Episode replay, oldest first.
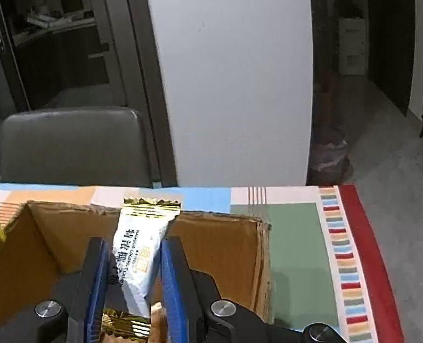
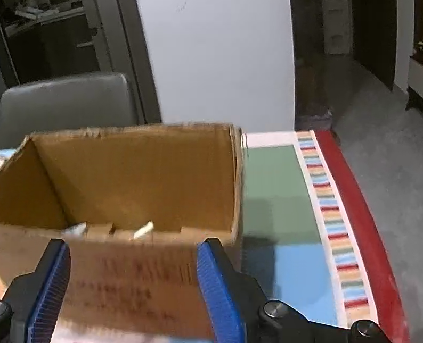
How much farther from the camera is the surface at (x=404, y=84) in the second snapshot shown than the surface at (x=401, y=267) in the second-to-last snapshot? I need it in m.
0.94 m
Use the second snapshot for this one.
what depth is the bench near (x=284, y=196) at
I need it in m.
0.45 m
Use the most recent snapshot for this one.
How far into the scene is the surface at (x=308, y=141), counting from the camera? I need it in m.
0.56 m
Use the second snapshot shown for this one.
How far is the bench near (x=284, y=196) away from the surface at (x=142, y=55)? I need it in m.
1.04 m
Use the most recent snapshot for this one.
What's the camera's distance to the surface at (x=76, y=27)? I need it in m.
2.95 m
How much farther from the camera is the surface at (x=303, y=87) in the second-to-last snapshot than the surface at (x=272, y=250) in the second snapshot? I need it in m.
0.86 m
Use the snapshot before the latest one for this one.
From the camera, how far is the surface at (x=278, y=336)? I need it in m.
0.08 m
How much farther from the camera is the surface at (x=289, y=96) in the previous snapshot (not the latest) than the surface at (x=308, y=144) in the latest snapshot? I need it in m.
0.71 m
